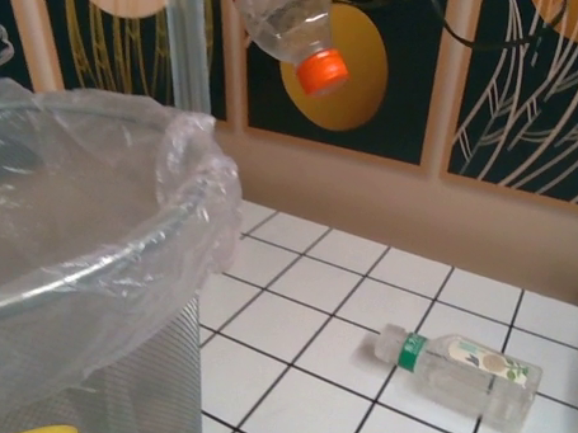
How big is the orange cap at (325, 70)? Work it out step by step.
True size ≈ 3.0 cm
Endpoints: (300, 83), (343, 62)
Size in the image = √((343 - 300)² + (83 - 62)²) = 48 px
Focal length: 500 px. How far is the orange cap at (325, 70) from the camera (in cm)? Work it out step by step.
Depth = focal length · true size / size in the image = 500 · 3.0 / 48 = 31.2 cm
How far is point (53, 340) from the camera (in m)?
0.20
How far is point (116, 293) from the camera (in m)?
0.21
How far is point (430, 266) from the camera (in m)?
0.73
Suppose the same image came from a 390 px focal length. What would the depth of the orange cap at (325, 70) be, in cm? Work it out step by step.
Depth = focal length · true size / size in the image = 390 · 3.0 / 48 = 24.4 cm
